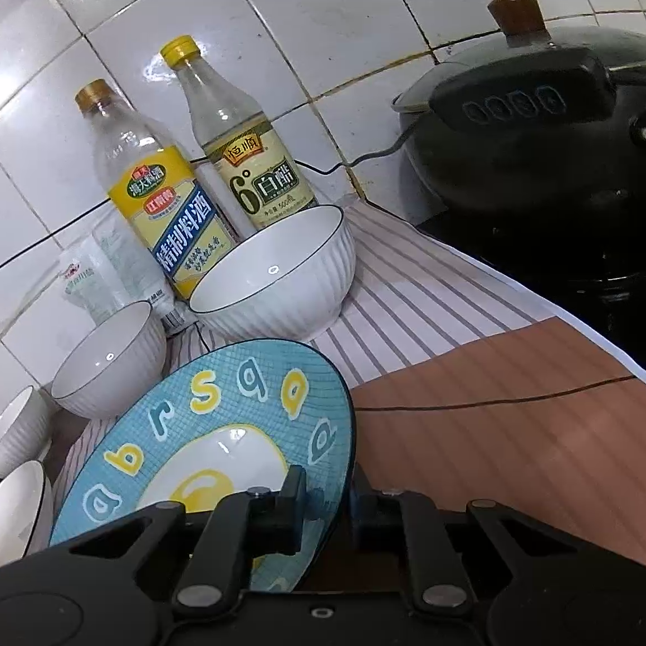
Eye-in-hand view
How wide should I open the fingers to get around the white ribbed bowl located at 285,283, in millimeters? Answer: approximately 100 millimeters
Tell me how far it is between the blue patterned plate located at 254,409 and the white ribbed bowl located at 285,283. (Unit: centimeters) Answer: approximately 7.0 centimeters
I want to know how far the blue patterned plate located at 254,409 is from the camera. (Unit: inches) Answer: approximately 8.7 inches
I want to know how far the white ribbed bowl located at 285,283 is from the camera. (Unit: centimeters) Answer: approximately 22.4 centimeters
